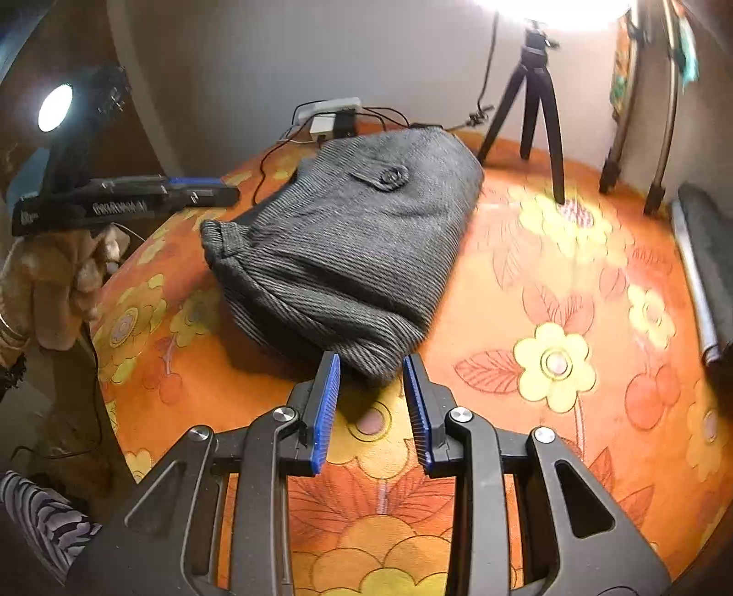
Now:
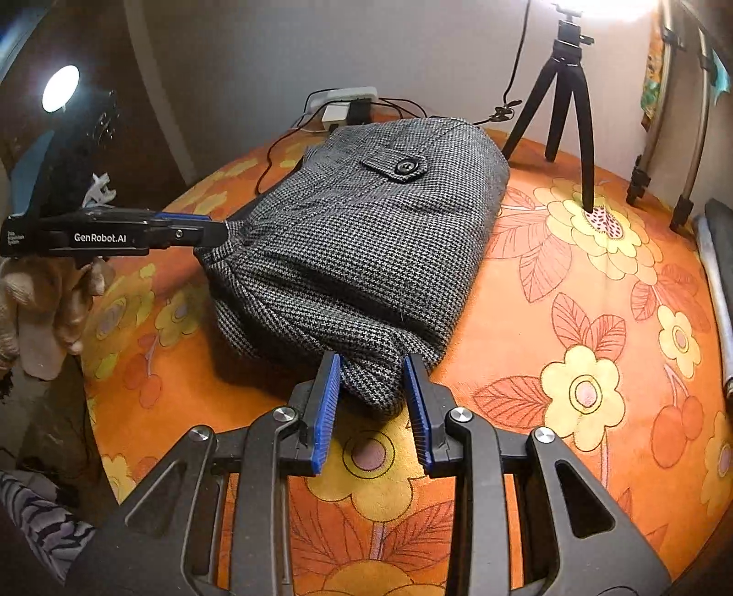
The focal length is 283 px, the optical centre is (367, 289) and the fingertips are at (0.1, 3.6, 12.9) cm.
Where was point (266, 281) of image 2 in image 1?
[275, 276]
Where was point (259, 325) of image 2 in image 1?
[271, 314]
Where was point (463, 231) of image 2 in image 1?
[440, 230]
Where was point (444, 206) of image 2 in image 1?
[424, 210]
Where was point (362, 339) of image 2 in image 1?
[359, 322]
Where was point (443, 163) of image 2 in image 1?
[422, 172]
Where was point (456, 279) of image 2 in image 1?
[436, 271]
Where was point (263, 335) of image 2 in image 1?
[274, 323]
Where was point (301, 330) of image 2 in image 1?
[308, 316]
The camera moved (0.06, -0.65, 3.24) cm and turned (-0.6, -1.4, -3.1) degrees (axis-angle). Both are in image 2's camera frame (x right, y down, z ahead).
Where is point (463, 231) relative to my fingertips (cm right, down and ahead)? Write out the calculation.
Match in image 1: (440, 230)
Lens distortion: too large to triangulate
Depth: about 16.3 cm
Right of the camera: about 5.8 cm
Down from the camera: about -3.5 cm
Offset = (right, down, depth) - fingertips = (5.8, -3.5, 16.3) - (0.1, 3.6, 12.9) = (5.7, -7.1, 3.4) cm
Between the fingers? no
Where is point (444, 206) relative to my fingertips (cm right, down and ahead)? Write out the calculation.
Match in image 1: (424, 210)
Lens distortion: too large to triangulate
Depth: about 17.0 cm
Right of the camera: about 4.9 cm
Down from the camera: about -5.3 cm
Offset = (right, down, depth) - fingertips = (4.9, -5.3, 17.0) - (0.1, 3.6, 12.9) = (4.8, -8.9, 4.1) cm
Between the fingers? no
